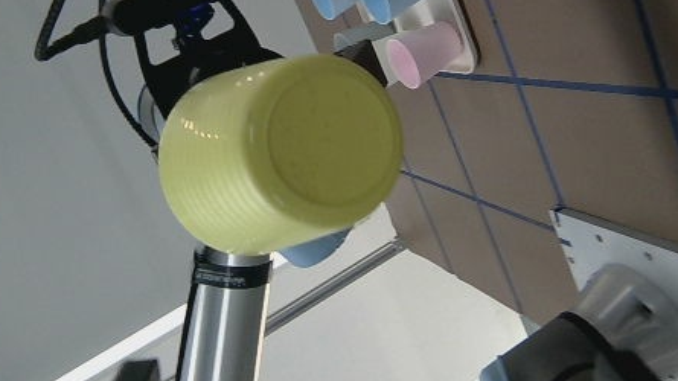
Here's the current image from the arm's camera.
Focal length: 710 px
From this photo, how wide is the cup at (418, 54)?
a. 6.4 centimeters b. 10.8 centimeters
a
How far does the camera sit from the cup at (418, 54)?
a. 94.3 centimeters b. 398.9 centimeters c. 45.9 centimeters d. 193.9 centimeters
a
